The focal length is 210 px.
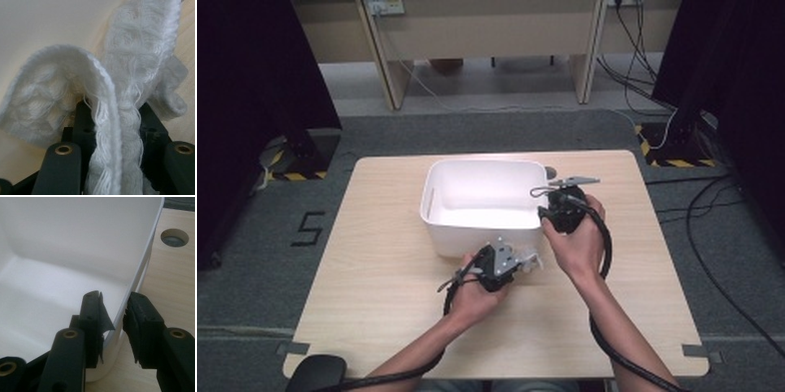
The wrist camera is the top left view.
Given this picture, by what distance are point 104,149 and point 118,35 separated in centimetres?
4.9

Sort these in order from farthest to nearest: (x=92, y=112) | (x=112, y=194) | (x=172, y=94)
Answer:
(x=172, y=94), (x=92, y=112), (x=112, y=194)

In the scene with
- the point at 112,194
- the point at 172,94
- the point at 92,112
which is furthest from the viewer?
the point at 172,94

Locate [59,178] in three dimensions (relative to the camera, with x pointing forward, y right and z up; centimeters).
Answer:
(5.8, -1.0, -2.2)

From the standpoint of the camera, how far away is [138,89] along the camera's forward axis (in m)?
0.085

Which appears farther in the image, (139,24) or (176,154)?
(139,24)

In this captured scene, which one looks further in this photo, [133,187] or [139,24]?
[139,24]

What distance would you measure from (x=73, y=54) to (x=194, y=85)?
111mm

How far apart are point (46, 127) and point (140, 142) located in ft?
0.164

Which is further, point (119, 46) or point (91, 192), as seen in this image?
point (119, 46)

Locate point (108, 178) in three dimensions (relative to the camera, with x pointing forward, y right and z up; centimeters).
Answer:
(6.6, 0.4, -2.5)

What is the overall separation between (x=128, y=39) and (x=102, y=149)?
0.047m

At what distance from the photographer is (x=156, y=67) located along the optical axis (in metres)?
0.088

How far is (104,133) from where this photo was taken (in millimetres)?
75

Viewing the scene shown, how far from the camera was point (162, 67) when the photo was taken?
0.090 metres

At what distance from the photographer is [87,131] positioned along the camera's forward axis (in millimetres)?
81

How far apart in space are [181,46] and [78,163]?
0.155m

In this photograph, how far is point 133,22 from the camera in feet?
0.303

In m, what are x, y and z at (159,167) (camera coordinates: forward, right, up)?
(0.079, 0.023, -0.026)

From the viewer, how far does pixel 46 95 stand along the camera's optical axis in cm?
9.5

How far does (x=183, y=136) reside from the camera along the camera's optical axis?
0.138 m

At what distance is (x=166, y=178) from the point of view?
73 mm

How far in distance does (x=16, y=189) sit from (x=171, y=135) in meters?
0.106
